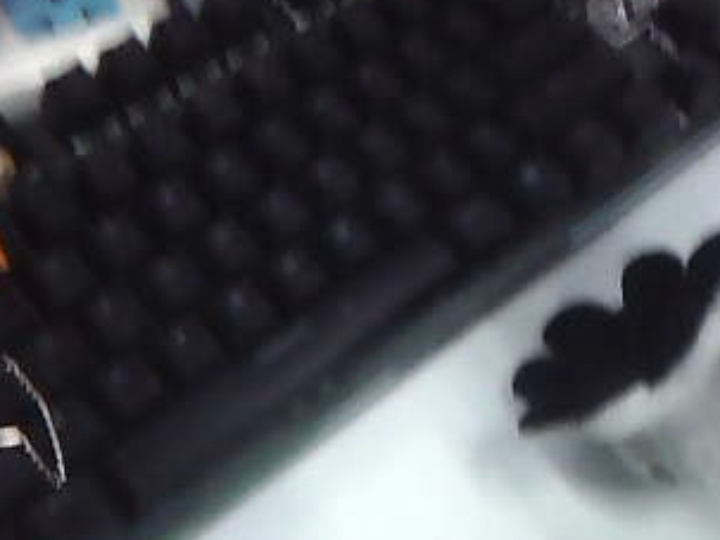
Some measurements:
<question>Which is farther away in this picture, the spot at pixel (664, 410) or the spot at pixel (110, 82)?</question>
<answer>the spot at pixel (110, 82)</answer>
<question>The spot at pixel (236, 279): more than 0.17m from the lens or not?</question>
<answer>yes</answer>
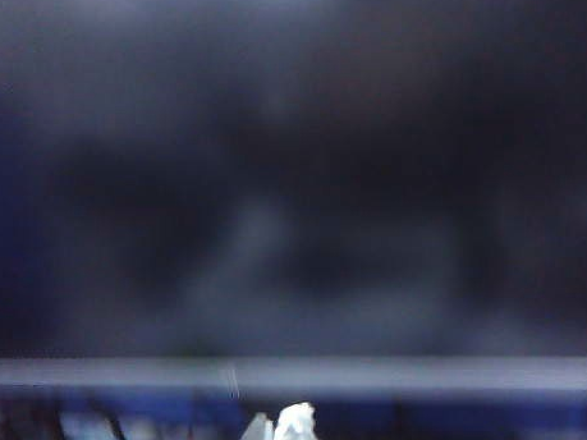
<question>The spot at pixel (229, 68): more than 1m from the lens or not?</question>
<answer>no</answer>
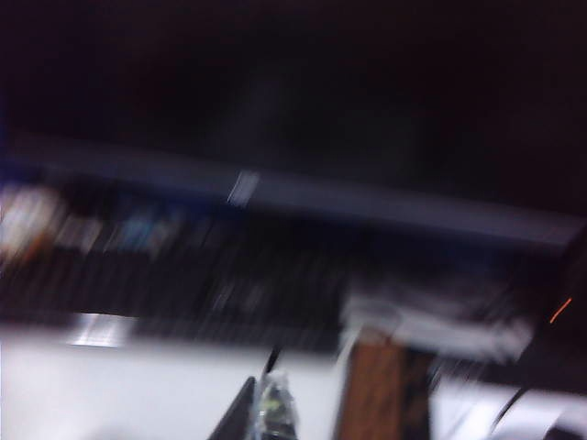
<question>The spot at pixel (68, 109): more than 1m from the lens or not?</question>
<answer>no</answer>
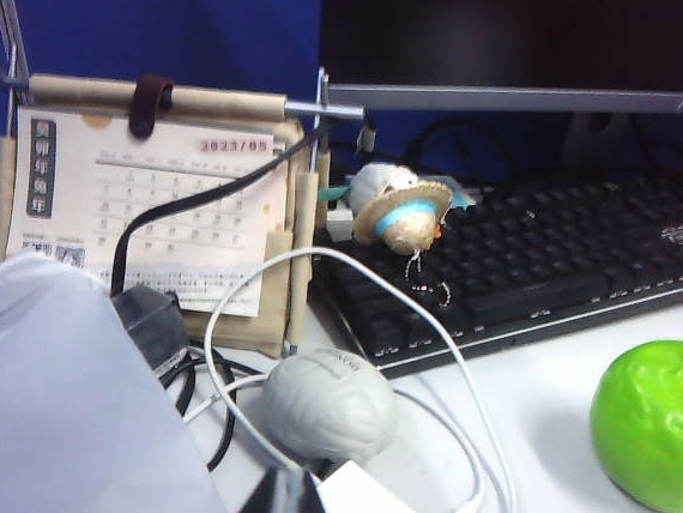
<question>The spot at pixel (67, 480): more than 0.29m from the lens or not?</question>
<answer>no</answer>
